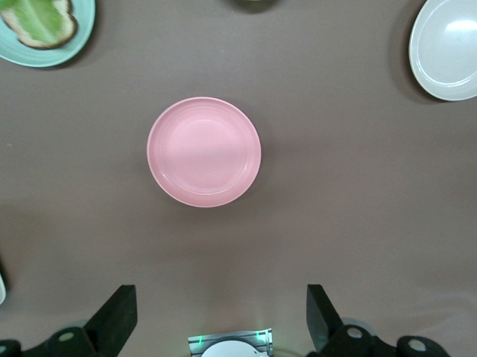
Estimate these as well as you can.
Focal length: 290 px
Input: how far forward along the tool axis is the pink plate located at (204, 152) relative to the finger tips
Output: About 37.0 centimeters.
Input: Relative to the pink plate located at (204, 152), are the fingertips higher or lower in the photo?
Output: The fingertips are lower in the photo.
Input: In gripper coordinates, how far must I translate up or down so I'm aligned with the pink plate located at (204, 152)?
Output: Move 8.3 centimeters up.
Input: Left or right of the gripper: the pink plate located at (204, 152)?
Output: Left for the pink plate located at (204, 152).
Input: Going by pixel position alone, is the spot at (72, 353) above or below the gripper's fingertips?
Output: The spot at (72, 353) appears below the gripper's fingertips in the image.
